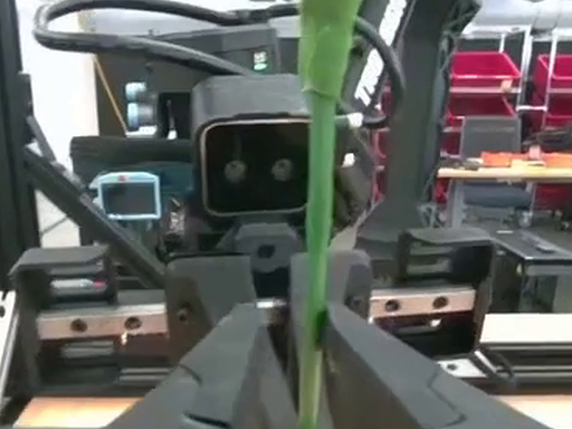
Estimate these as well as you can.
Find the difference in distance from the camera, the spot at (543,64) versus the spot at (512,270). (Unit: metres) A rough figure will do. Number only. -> 1.8
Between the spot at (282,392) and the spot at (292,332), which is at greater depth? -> spot at (292,332)
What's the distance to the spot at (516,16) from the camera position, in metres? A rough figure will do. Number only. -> 4.3
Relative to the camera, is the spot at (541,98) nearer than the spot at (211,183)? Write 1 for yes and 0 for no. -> 0
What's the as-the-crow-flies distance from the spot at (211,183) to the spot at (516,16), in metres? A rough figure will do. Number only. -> 4.9
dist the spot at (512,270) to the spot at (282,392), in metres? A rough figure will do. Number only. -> 2.1
